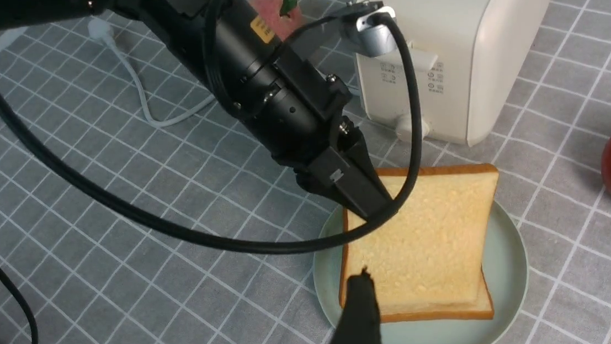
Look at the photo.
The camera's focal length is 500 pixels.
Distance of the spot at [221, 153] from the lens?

23.8 in

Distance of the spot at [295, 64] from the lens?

12.5 in

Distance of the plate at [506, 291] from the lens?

16.9 in

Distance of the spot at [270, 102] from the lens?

12.3 in

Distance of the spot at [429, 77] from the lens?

17.2 in

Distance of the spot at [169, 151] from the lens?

24.8 in

